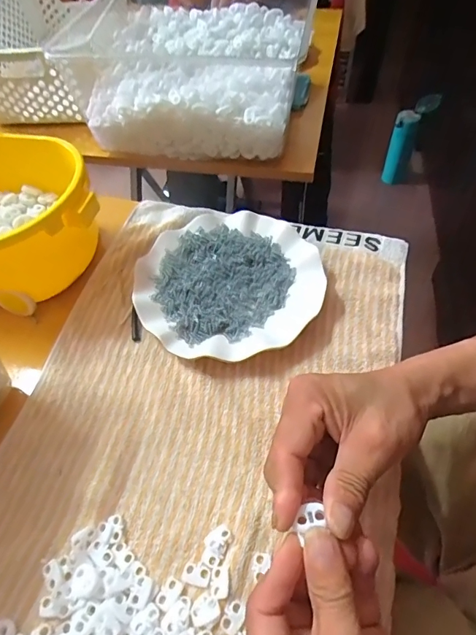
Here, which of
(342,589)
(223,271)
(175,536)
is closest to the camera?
(342,589)

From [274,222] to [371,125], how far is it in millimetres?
1512

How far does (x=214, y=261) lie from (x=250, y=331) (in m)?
0.092

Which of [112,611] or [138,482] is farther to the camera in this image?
[138,482]

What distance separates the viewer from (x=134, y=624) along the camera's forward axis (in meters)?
0.269

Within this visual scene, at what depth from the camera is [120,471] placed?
334mm

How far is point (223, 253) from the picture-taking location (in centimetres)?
44.7

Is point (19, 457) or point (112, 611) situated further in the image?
point (19, 457)

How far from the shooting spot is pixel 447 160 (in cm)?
137.9

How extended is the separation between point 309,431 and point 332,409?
0.79 inches

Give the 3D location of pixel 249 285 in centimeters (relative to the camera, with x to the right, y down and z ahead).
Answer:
(1.1, -3.3, 43.0)

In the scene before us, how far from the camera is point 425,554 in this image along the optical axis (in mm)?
421

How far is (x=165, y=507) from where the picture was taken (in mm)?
317

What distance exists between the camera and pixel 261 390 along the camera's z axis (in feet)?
1.207

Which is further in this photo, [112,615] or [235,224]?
[235,224]

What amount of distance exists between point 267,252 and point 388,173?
1195 mm

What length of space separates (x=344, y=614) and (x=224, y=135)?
0.499 m

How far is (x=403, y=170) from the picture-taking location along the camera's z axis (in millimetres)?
1446

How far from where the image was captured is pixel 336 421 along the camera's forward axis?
0.255 meters

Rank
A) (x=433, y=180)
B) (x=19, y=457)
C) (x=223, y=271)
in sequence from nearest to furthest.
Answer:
1. (x=19, y=457)
2. (x=223, y=271)
3. (x=433, y=180)

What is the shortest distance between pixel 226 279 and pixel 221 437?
0.161 metres

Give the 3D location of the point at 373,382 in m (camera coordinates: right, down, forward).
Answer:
(0.085, 0.041, 0.269)

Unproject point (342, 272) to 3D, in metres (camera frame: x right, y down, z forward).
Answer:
(0.111, -0.048, 0.452)
